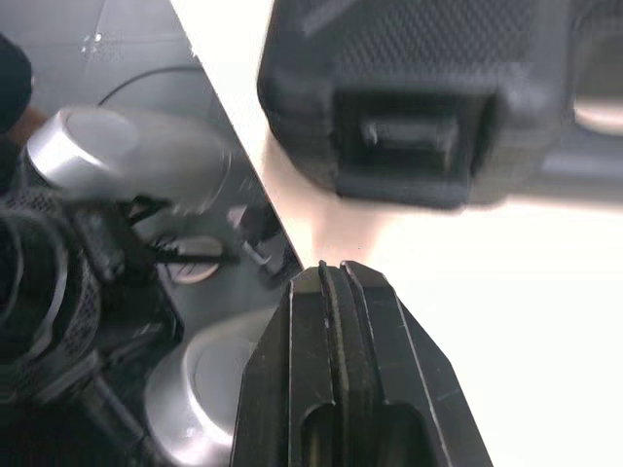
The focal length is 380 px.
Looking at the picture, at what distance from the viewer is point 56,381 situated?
22.9cm

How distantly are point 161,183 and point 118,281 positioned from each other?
138 mm

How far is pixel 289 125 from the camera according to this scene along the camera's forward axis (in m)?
0.09

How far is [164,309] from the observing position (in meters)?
0.29

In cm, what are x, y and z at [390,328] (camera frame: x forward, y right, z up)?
(6.7, 1.4, -1.6)

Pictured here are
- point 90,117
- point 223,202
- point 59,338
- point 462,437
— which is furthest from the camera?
point 223,202

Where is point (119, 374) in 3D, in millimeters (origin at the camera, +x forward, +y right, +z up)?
(254, -129, -92)

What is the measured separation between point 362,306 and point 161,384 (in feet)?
0.75

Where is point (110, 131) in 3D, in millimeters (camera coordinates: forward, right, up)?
(320, -170, 88)

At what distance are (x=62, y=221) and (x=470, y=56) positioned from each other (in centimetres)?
25.2

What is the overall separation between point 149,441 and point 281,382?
236mm

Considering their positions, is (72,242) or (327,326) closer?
(327,326)

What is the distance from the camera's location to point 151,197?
360mm

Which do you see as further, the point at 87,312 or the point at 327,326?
the point at 87,312

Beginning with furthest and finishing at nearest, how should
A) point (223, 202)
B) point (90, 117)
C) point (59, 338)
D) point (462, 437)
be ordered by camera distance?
1. point (223, 202)
2. point (90, 117)
3. point (59, 338)
4. point (462, 437)

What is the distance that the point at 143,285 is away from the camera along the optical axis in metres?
0.27

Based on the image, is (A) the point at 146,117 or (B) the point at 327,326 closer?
(B) the point at 327,326

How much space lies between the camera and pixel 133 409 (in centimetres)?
25.1

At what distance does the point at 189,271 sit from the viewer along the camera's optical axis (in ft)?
3.07

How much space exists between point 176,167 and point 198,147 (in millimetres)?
33

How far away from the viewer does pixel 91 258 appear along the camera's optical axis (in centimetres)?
23.7

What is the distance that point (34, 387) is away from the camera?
225 mm

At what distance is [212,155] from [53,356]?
0.24 metres
